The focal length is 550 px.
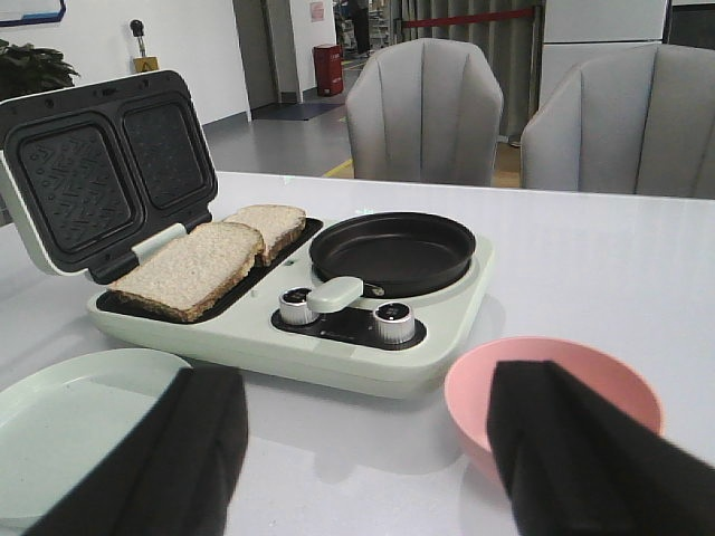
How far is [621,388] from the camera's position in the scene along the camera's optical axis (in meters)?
0.38

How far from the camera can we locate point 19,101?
0.49 metres

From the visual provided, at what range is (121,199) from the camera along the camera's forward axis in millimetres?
588

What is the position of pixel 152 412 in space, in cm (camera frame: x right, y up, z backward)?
(-3.3, -2.6, -9.0)

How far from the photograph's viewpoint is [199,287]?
19.63 inches

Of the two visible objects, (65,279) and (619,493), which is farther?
(65,279)

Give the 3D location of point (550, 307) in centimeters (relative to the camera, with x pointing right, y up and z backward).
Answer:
(19.9, -5.3, -56.2)

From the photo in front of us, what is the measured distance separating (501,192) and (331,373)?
555 millimetres

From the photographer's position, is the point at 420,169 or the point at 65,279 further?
the point at 420,169

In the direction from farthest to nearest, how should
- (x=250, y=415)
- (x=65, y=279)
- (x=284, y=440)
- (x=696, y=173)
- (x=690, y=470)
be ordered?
(x=696, y=173) > (x=65, y=279) > (x=250, y=415) > (x=284, y=440) > (x=690, y=470)

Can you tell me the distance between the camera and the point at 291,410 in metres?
0.45

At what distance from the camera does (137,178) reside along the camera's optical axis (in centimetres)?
60.6

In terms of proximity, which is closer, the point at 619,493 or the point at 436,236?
the point at 619,493

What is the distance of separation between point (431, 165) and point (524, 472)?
71.47 inches

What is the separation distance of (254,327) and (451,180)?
4.828 feet

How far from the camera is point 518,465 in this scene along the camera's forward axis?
0.09m

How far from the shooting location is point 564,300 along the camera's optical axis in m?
0.57

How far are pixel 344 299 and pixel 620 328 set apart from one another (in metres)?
0.28

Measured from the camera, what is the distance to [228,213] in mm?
892

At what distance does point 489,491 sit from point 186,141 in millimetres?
522

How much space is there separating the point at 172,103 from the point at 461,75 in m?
1.26

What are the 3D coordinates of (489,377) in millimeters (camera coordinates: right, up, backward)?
(99, -90, -404)

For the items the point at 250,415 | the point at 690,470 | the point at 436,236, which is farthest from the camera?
the point at 436,236
